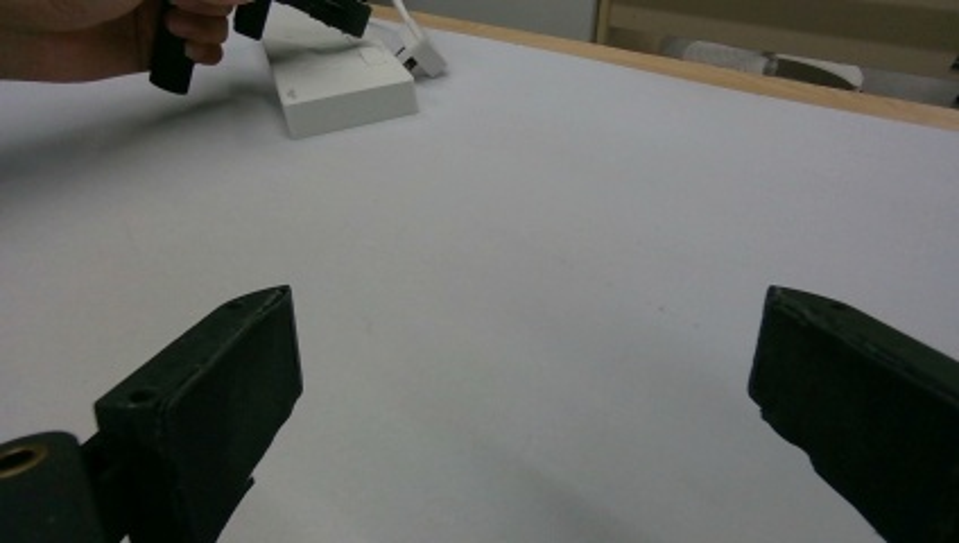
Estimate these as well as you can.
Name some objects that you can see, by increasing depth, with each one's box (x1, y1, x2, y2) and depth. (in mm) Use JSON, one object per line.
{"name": "white box", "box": [262, 2, 418, 138], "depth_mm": 327}
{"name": "white USB cable", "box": [391, 0, 446, 77], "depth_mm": 364}

